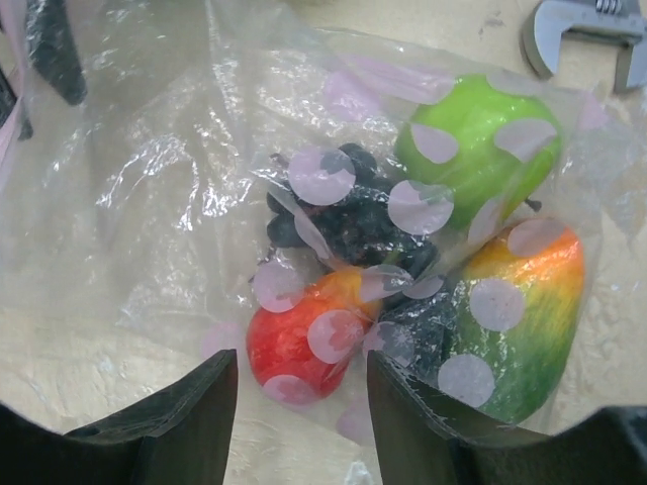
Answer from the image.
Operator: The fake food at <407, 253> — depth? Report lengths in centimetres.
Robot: Around 18.5 cm.
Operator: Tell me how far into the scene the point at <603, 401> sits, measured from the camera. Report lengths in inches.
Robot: Around 10.5 in.
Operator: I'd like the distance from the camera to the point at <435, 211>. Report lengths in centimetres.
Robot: Around 17.9 cm.
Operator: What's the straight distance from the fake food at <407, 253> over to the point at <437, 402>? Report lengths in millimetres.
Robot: Around 97 mm.
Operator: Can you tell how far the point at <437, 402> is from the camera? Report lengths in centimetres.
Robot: Around 9.3 cm.
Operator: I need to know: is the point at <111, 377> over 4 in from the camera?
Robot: Yes.
